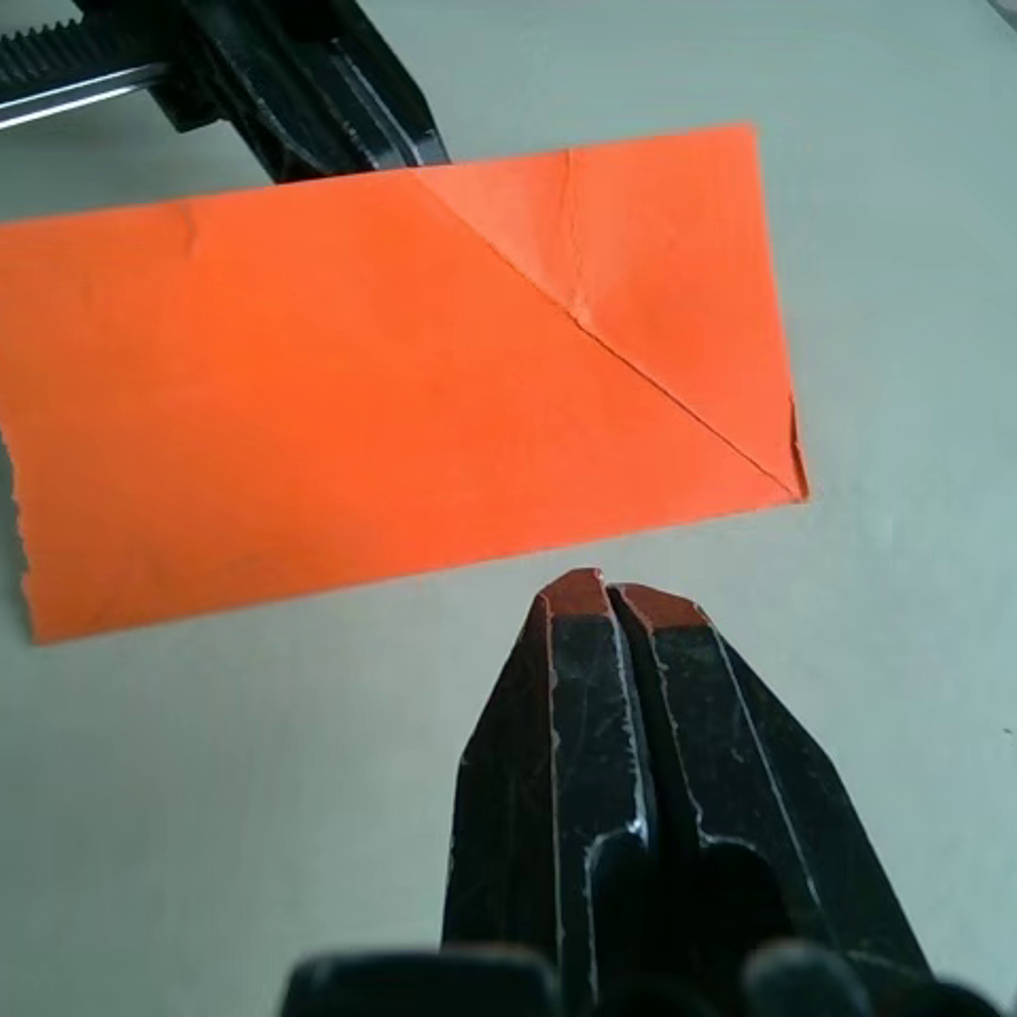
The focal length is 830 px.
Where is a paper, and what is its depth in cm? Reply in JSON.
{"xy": [268, 393], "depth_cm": 14.0}
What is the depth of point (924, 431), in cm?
19.0
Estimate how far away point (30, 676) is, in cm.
13.6
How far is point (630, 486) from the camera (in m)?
0.164
